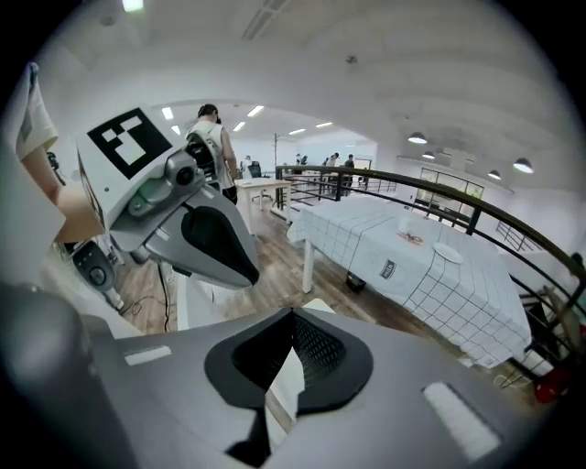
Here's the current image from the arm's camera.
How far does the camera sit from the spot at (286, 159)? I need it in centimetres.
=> The spot at (286, 159) sits about 454.3 centimetres away.
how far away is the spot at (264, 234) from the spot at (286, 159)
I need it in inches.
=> roughly 145.7 inches
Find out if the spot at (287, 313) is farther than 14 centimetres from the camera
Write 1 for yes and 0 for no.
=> 0
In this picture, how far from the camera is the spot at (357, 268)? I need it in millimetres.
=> 607 millimetres or so.
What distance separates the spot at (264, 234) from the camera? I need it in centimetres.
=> About 207.6 centimetres.
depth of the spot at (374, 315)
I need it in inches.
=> About 36.6 inches from the camera.
